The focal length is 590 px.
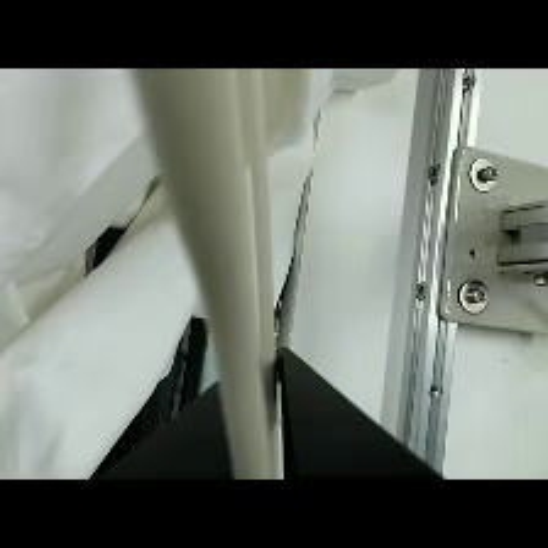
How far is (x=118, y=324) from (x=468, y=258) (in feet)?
0.650

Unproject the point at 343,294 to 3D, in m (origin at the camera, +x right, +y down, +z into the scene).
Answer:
(0.049, 0.006, 0.327)

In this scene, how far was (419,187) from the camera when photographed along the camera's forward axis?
13.60 inches

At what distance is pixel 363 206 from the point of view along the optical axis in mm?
332

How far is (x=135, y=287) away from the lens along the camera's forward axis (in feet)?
0.916

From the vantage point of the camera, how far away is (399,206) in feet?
1.117

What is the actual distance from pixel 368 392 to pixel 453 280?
0.263ft

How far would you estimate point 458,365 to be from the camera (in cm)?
35.2

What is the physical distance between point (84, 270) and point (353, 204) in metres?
0.151

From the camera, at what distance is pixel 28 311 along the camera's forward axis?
0.262 meters

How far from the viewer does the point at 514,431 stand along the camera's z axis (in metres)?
0.366

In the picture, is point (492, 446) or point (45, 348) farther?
point (492, 446)

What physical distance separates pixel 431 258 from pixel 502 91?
121 mm

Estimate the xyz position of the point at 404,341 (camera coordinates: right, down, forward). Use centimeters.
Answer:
(8.6, 3.4, 33.9)

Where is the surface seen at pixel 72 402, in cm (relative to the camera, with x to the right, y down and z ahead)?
(-7.9, 5.1, 25.1)

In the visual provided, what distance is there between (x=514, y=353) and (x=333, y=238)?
0.472 ft

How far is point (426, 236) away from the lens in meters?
0.340

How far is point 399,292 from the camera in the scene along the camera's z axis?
339 millimetres

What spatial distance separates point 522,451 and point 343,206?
0.635 ft
